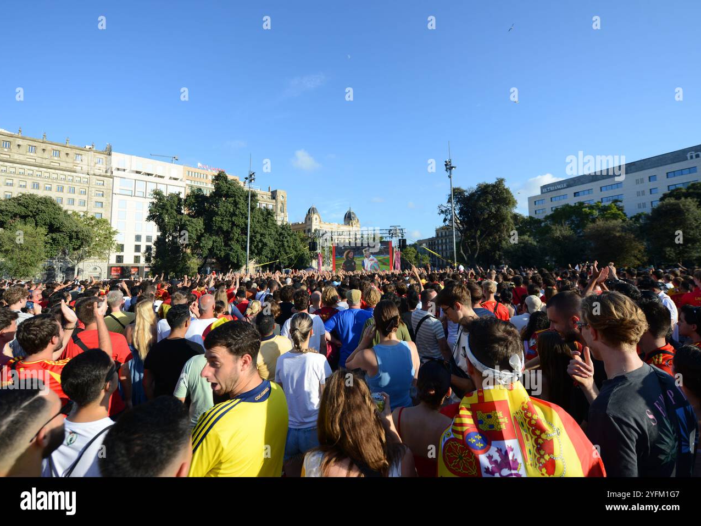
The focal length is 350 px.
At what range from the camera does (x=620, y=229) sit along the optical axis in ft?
106

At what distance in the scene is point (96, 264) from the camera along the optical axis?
196 feet

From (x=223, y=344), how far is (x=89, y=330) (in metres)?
2.80

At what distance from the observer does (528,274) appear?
43.9 feet

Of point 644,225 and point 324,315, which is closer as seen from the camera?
point 324,315

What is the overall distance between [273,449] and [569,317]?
264cm

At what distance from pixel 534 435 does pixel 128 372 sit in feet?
13.1

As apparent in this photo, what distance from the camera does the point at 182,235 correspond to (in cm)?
3138

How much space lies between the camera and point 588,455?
1.63 m

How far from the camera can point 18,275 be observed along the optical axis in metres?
35.0

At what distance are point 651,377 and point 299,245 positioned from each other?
41608 mm

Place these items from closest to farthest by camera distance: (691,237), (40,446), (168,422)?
(168,422) < (40,446) < (691,237)

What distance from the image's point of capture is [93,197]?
219 feet

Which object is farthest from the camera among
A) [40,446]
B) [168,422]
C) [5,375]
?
[5,375]

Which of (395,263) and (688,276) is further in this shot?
(395,263)

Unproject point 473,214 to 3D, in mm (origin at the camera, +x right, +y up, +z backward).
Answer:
(13852, 5420, -39277)

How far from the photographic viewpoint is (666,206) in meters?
31.1

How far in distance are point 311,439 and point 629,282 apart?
9488 mm

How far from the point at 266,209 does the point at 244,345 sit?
126ft

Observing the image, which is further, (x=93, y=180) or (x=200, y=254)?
(x=93, y=180)

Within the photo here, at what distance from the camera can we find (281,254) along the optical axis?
3961 cm

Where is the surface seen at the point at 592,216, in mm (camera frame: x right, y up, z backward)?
(36194, 6969, -52318)

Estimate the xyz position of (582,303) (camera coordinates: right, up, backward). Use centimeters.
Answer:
(160, -28, -241)
